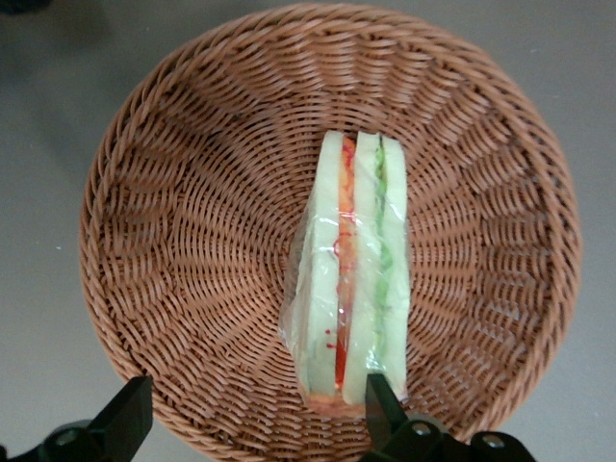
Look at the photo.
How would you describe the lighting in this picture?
Dim, soft and fairly even
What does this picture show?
A plastic-wrapped sandwich on white bread sits in a round woven basket, with black gripper fingers at the bottom edge of the view.
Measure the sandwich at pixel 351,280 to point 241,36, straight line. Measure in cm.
14.1 cm
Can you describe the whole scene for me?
A round brown wicker basket rests on a plain grey surface, seen from above. Inside it is a sandwich in clear wrap, with white bread and layers of red and green filling. Two black gripper fingers reach in from the bottom of the picture.
